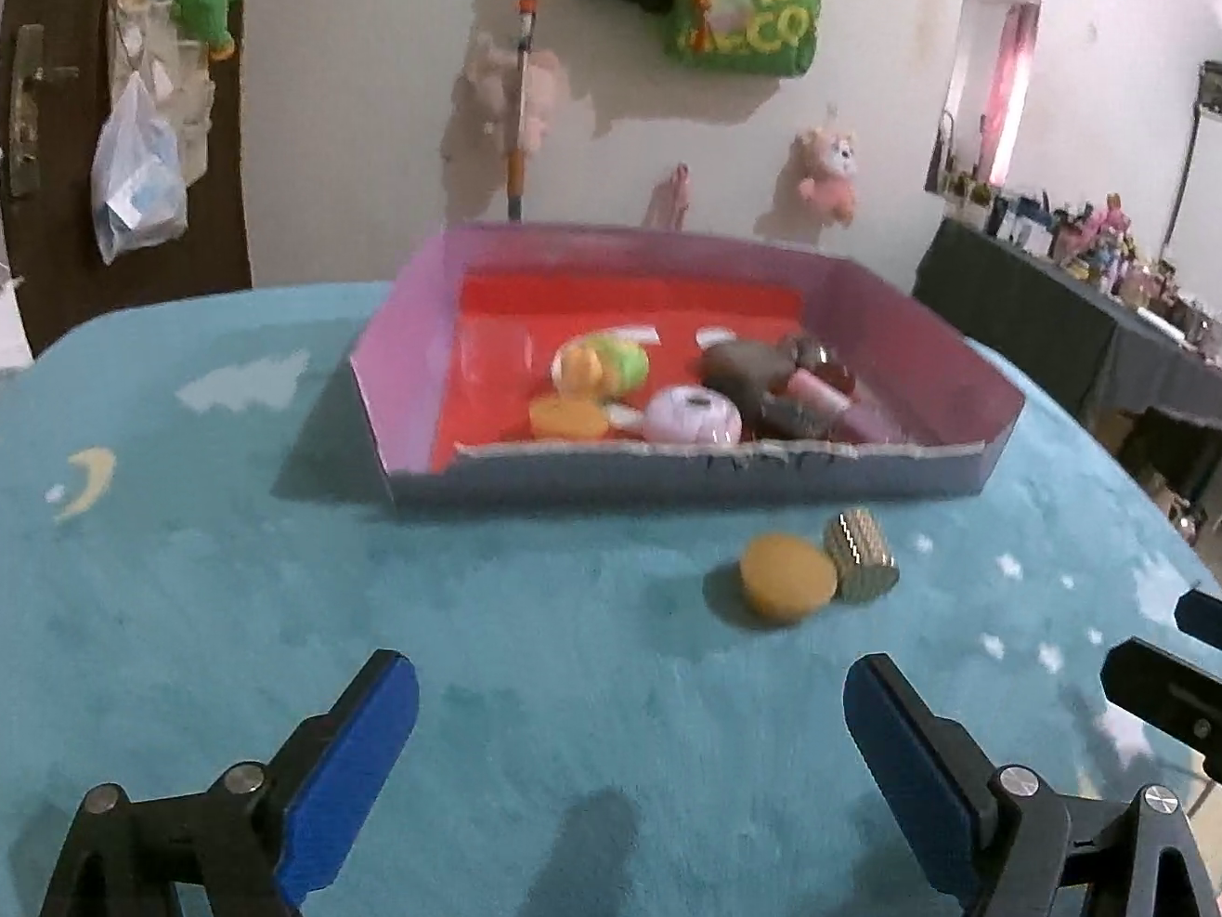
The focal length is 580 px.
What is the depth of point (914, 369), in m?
0.339
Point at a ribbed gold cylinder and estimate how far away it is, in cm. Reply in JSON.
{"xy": [861, 555], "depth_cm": 20.8}
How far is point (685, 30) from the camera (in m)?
0.842
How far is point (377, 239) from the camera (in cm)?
117.2
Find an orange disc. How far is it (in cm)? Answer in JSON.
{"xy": [786, 578], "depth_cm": 20.1}
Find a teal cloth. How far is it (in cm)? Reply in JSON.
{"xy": [169, 606], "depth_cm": 16.8}
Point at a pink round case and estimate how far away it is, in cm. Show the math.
Location: (694, 415)
Endpoints: (643, 413), (740, 418)
Span in pixels = √((740 − 643)² + (418 − 413)²) = 97 px
Actual span ≈ 4.6 cm
Depth = focal length × actual span ÷ span in pixels = 580 × 4.6 ÷ 97 = 27.5 cm
